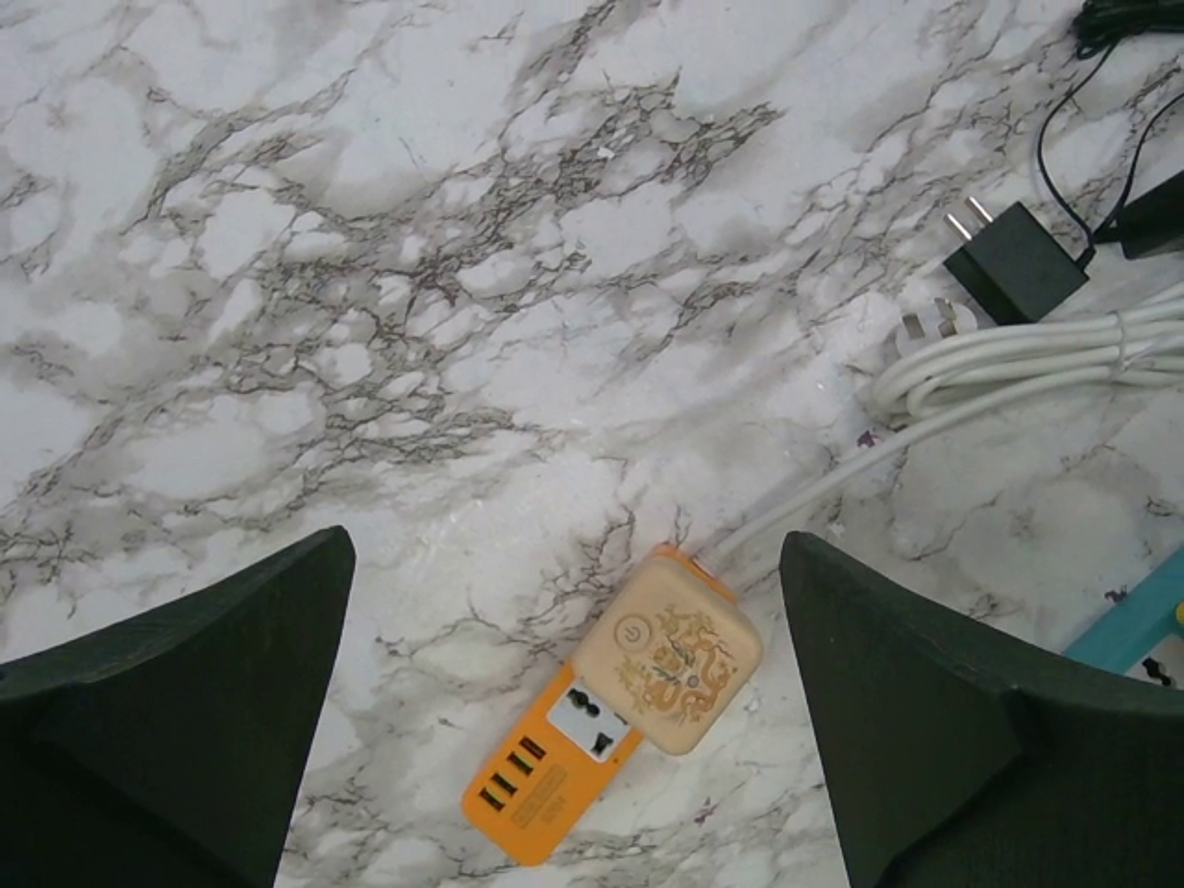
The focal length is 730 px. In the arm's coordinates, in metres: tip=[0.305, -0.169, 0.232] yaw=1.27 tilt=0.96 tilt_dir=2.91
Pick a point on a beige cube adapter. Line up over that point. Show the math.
Beige cube adapter: pixel (672, 648)
Where the gripper would land: (628, 524)
Gap right in the image ≈ 0.022 m
Gap up in the image ≈ -0.043 m
Image right, in the arm's axes = (cos(yaw), sin(yaw)) = (cos(1.27), sin(1.27)) = (0.296, 0.955)
Image up, in the arm's axes = (-sin(yaw), cos(yaw)) = (-0.955, 0.296)
Move = gap right * image right + gap up * image up = 0.022 * (0.296, 0.955) + (-0.043) * (-0.955, 0.296) = (0.048, 0.008) m
New position = tip + move = (0.305, -0.169) + (0.048, 0.008) = (0.353, -0.161) m
Distance to move = sqrt(0.048^2 + 0.008^2) = 0.049 m
Already lined up (within 0.02 m)? 0.049 >= 0.02, so no
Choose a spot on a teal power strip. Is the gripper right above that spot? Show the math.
Teal power strip: pixel (1149, 615)
Where the gripper would land: (628, 524)
Gap right in the image ≈ 0.232 m
Gap up in the image ≈ -0.039 m
Image right, in the arm's axes = (cos(yaw), sin(yaw)) = (cos(1.27), sin(1.27)) = (0.296, 0.955)
Image up, in the arm's axes = (-sin(yaw), cos(yaw)) = (-0.955, 0.296)
Move = gap right * image right + gap up * image up = 0.232 * (0.296, 0.955) + (-0.039) * (-0.955, 0.296) = (0.106, 0.210) m
New position = tip + move = (0.305, -0.169) + (0.106, 0.210) = (0.411, 0.041) m
Distance to move = sqrt(0.106^2 + 0.210^2) = 0.235 m
Lined up (within 0.02 m)? 0.235 >= 0.02, so no
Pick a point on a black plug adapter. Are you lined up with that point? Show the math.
Black plug adapter: pixel (1018, 272)
Where the gripper would land: (628, 524)
Gap right in the image ≈ 0.179 m
Gap up in the image ≈ 0.114 m
Image right, in the arm's axes = (cos(yaw), sin(yaw)) = (cos(1.27), sin(1.27)) = (0.296, 0.955)
Image up, in the arm's axes = (-sin(yaw), cos(yaw)) = (-0.955, 0.296)
Move = gap right * image right + gap up * image up = 0.179 * (0.296, 0.955) + 0.114 * (-0.955, 0.296) = (-0.056, 0.205) m
New position = tip + move = (0.305, -0.169) + (-0.056, 0.205) = (0.249, 0.036) m
Distance to move = sqrt((-0.056)^2 + 0.205^2) = 0.213 m
Lined up (within 0.02 m)? 0.213 >= 0.02, so no
